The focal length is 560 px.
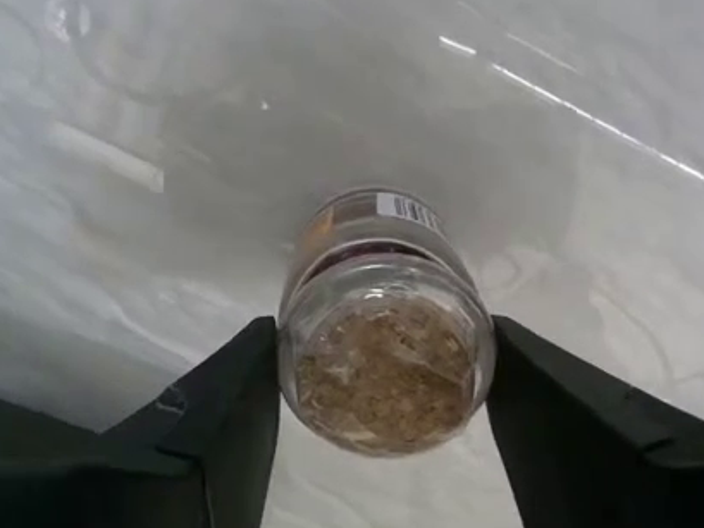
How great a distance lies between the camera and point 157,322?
15.5 cm

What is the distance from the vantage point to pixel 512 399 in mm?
92

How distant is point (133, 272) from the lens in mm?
150

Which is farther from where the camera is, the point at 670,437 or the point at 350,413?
the point at 350,413

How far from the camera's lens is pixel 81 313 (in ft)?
0.51

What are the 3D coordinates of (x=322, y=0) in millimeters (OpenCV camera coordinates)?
(-7, -61, 127)

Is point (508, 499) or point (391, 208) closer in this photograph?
point (391, 208)

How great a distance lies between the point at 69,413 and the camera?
0.17 metres

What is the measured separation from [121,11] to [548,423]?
0.13 metres

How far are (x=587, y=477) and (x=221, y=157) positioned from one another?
4.21 inches

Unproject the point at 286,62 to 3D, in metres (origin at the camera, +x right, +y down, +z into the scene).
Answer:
(-0.016, -0.048, 0.132)

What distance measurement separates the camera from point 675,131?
0.14 metres

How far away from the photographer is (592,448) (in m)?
0.07

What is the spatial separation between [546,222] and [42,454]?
15.3 centimetres

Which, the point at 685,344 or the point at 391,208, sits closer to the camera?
the point at 391,208

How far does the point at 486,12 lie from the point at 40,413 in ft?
0.54

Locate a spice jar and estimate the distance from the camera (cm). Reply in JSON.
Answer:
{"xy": [384, 339], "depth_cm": 9.4}

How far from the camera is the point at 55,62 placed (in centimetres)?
13.2
